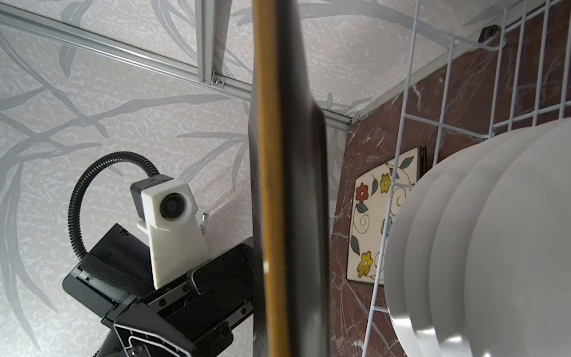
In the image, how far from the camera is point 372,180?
0.597m

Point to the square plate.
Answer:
(284, 207)

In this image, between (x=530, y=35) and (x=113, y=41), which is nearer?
(x=530, y=35)

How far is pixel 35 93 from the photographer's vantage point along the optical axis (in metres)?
0.719

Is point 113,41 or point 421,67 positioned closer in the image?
point 421,67

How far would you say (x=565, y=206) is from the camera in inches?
5.24

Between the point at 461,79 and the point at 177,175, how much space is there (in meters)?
0.638

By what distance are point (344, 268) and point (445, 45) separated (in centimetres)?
46.3

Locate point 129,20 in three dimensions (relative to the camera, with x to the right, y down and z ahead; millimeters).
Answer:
(-314, -299, 658)

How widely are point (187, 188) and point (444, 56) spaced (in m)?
0.471

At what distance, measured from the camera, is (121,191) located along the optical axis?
738 millimetres

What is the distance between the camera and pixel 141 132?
76.2 centimetres

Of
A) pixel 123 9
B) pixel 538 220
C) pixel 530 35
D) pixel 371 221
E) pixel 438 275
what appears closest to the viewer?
pixel 538 220

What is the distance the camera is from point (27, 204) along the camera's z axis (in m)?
0.691

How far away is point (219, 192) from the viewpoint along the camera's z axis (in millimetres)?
792

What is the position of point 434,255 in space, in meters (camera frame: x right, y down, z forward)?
(0.092, 0.045, 0.176)

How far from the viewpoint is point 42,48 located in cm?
73.2

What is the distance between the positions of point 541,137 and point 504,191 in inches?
1.40
